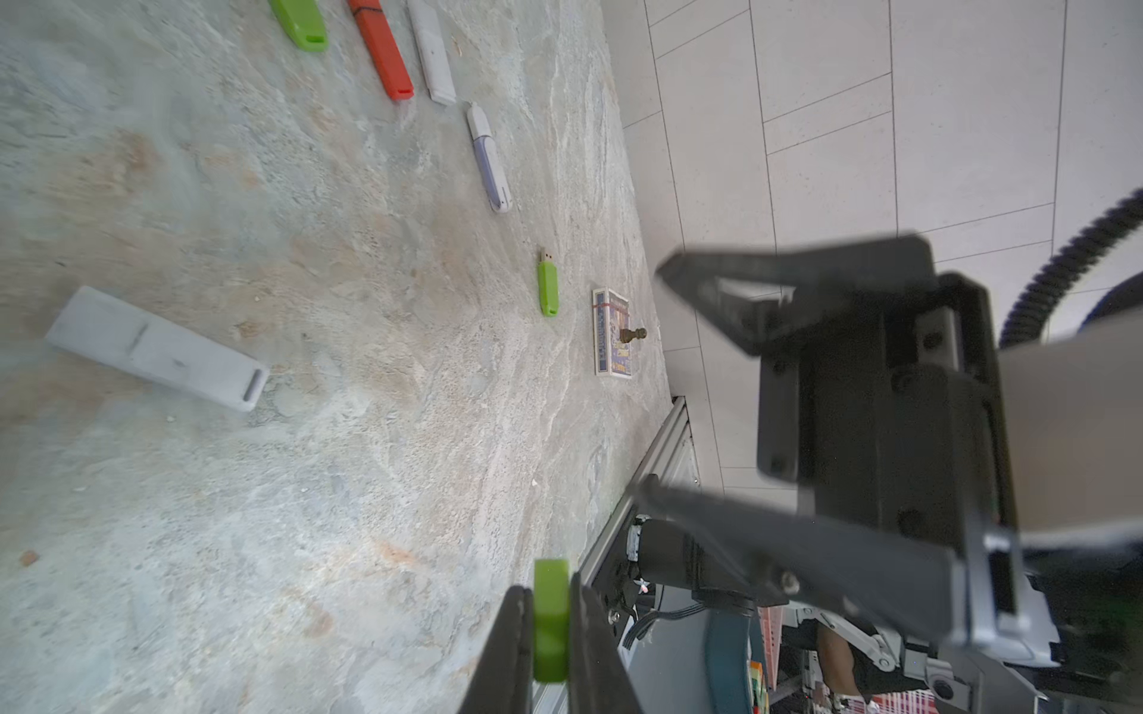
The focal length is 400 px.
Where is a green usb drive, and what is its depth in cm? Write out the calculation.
Location: (549, 286)
Edge pixels: (545, 251), (550, 316)
Apparent size = sqrt((550 - 545)^2 + (316 - 251)^2) = 65 px
Real size: about 5.3 cm
Depth = focal length * real size / apparent size = 400 * 5.3 / 65 = 32.6 cm
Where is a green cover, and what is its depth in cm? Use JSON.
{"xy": [303, 35], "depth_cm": 17.8}
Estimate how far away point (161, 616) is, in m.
0.13
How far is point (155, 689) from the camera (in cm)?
12.8
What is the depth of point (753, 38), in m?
0.50
